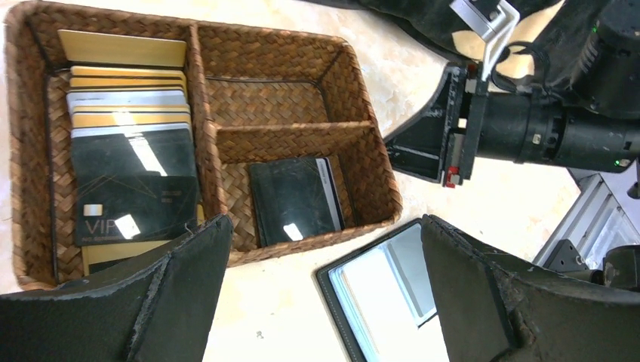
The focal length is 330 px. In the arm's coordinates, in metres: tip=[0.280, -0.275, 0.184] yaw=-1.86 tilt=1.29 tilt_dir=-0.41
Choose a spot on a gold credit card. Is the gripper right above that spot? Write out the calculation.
Gold credit card: pixel (90, 47)
Going straight down, the gripper lands at: (250, 268)
Gap right in the picture ~ -0.151 m
Gap up in the picture ~ 0.152 m
Picture right, in the arm's axes = (cos(yaw), sin(yaw)) = (cos(-1.86), sin(-1.86)) = (-0.285, -0.958)
Picture up, in the arm's axes = (-sin(yaw), cos(yaw)) = (0.958, -0.285)
Move = gap right * picture right + gap up * picture up = -0.151 * (-0.285, -0.958) + 0.152 * (0.958, -0.285) = (0.189, 0.101) m
Target = tip + move = (0.280, -0.275) + (0.189, 0.101) = (0.469, -0.174) m
Length of the move = sqrt(0.189**2 + 0.101**2) = 0.214 m
Lined up (within 0.02 m)? 0.214 >= 0.02, so no
